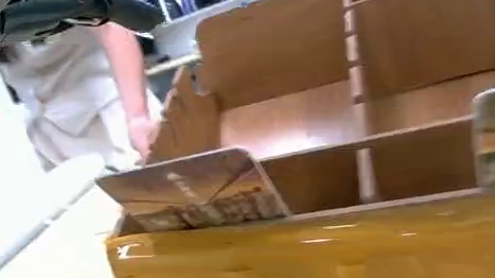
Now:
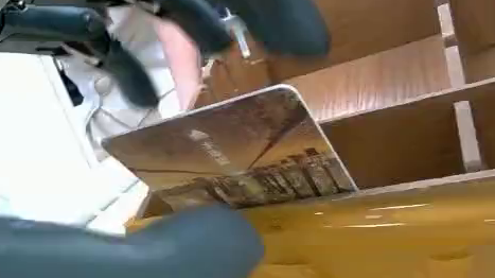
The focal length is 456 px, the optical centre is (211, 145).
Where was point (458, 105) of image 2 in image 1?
[361, 152]
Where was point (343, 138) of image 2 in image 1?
[280, 172]
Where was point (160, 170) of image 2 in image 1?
[140, 200]
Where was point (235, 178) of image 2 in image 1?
[199, 207]
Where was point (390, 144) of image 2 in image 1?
[313, 178]
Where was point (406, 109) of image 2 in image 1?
[324, 153]
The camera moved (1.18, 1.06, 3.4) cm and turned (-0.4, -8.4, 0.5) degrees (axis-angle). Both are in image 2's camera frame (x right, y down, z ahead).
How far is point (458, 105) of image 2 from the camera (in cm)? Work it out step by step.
Match in image 1: (361, 152)
Lens distortion: small
Corrected for the turn = (361, 152) rotated by (0.4, 8.4, -0.5) degrees = (439, 147)
Parallax in y = 147 − 105 = 42 px
Pixels from centre = 147 − 145 = 2 px
Depth = (focal length × move down − pixels from centre × move ahead) ÷ parallax = (456 × 1.06 − 2 × 3.4) ÷ 42 = (483.36 − 6.8) ÷ 42 = 476.56 ÷ 42 = 11.3 cm
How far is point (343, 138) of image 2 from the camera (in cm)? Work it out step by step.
Match in image 1: (280, 172)
Lens distortion: small
Corrected for the turn = (280, 172) rotated by (0.4, 8.4, -0.5) degrees = (351, 169)
Parallax in y = 169 − 138 = 31 px
Pixels from centre = 169 − 145 = 24 px
Depth = (focal length × move down − pixels from centre × move ahead) ÷ parallax = (456 × 1.06 − 24 × 3.4) ÷ 31 = (483.36 − 81.6) ÷ 31 = 401.76 ÷ 31 = 13.0 cm
